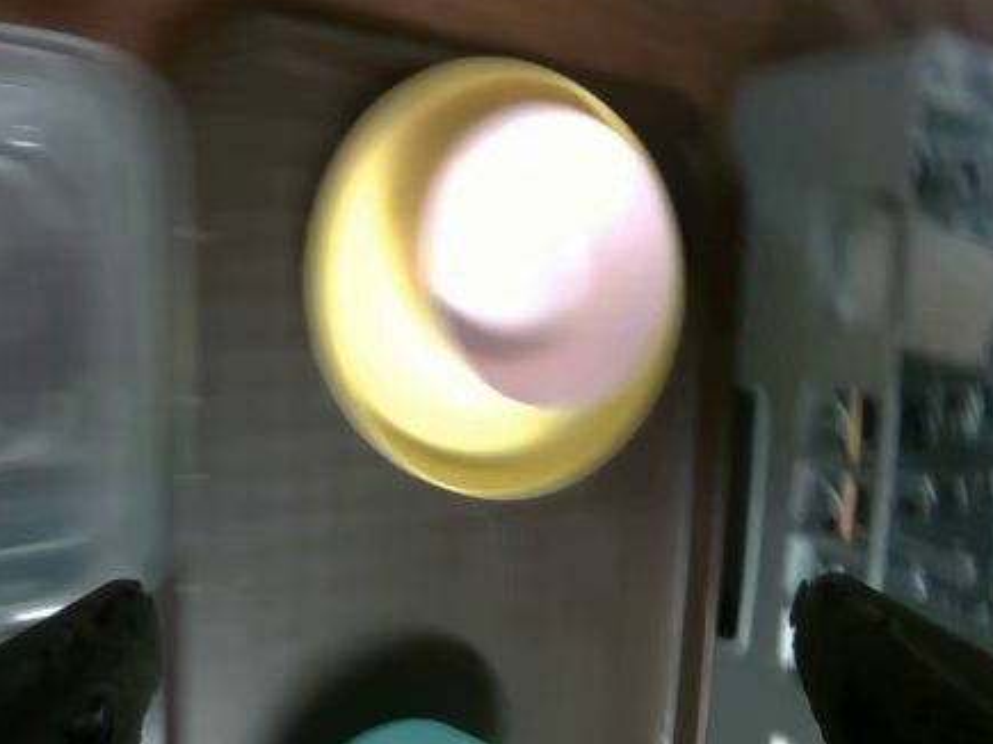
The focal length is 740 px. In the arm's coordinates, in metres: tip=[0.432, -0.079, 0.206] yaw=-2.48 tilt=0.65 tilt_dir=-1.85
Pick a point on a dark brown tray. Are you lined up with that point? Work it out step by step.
Dark brown tray: at (386, 601)
Spot straight below the gripper: (170, 402)
Gap right in the picture ~ 0.089 m
Gap up in the picture ~ -0.096 m
Picture right, in the arm's axes = (cos(yaw), sin(yaw)) = (cos(-2.48), sin(-2.48)) = (-0.789, -0.614)
Picture up, in the arm's axes = (-sin(yaw), cos(yaw)) = (0.614, -0.789)
Move = gap right * picture right + gap up * picture up = 0.089 * (-0.789, -0.614) + (-0.096) * (0.614, -0.789) = (-0.129, 0.021) m
Goal = tip + move = (0.432, -0.079) + (-0.129, 0.021) = (0.303, -0.058) m
Distance to move = sqrt((-0.129)**2 + 0.021**2) = 0.131 m
Lined up (within 0.02 m)? 0.131 >= 0.02, so no
